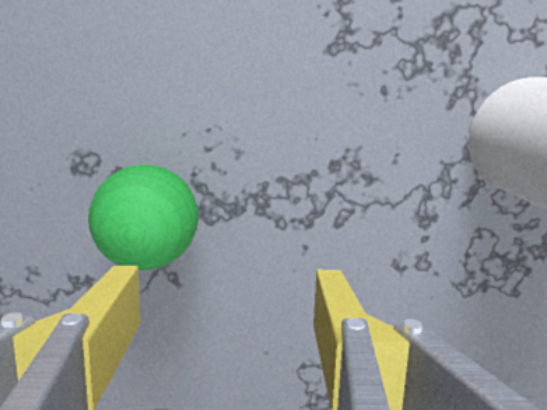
(1) How far is it from the mug at (544, 143) over to the ball at (143, 217)?
Solution: 22.0 centimetres
(2) depth of the ball at (143, 217)
Solution: 23.5 centimetres
(3) Give me the range from the camera to the mug at (544, 143).
Solution: 22.0 centimetres
(4) What is the distance between the camera and the surface at (108, 115)?
Solution: 28.0 centimetres
